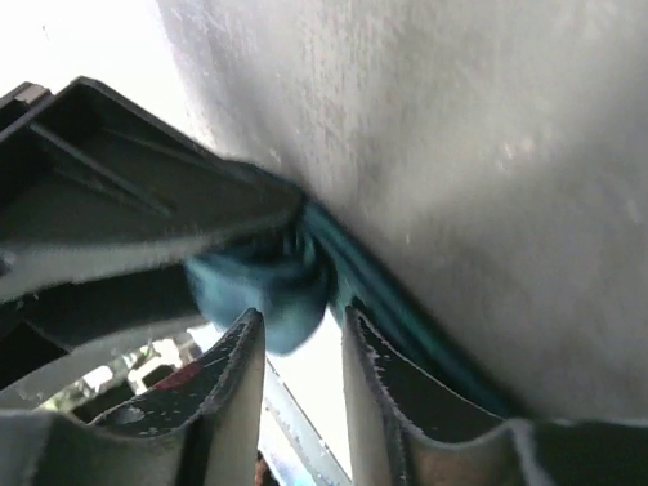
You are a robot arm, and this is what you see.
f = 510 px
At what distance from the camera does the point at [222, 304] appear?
15.3 centimetres

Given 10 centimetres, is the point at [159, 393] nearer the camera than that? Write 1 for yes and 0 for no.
1

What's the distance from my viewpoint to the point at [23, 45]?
71.2 centimetres

